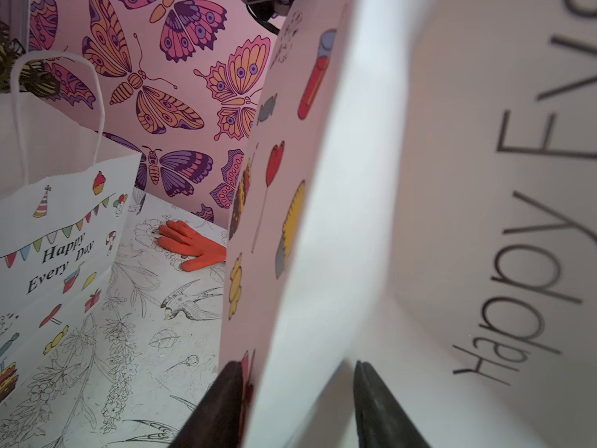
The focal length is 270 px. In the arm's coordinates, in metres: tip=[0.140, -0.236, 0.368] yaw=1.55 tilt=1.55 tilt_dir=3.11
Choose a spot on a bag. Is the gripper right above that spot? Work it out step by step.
Bag: pixel (27, 245)
Where the gripper would land: (300, 376)
Gap right in the image ≈ -0.202 m
Gap up in the image ≈ 0.140 m
Image right, in the arm's axes = (cos(yaw), sin(yaw)) = (cos(1.55), sin(1.55)) = (0.021, 1.000)
Image up, in the arm's axes = (-sin(yaw), cos(yaw)) = (-1.000, 0.021)
Move = gap right × image right + gap up × image up = -0.202 × (0.021, 1.000) + 0.140 × (-1.000, 0.021) = (-0.144, -0.199) m
Target = tip + move = (0.140, -0.236) + (-0.144, -0.199) = (-0.004, -0.435) m
Length of the move = √((-0.144)² + (-0.199)²) = 0.246 m
Lined up (within 0.02 m)? 0.246 ≥ 0.02, so no
